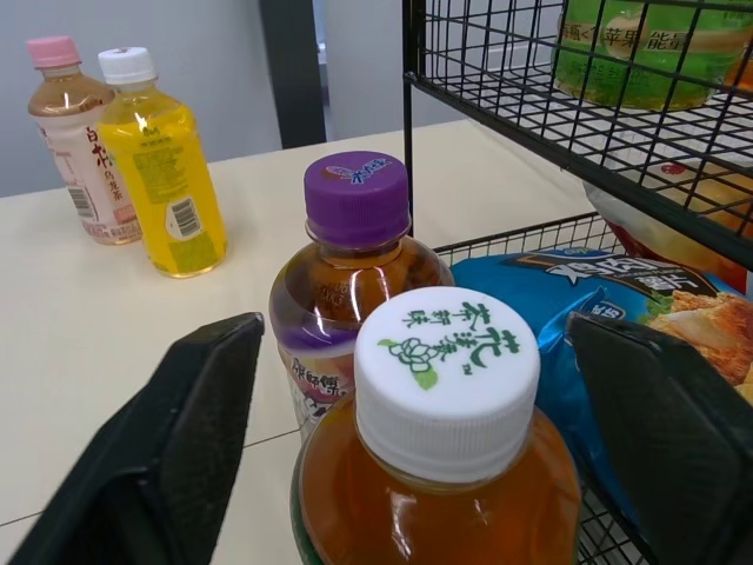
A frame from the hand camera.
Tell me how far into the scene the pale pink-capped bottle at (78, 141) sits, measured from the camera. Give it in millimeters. 339mm
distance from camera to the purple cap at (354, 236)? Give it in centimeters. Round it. 12cm
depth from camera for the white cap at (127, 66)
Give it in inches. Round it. 11in
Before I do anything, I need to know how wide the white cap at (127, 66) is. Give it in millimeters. 29mm
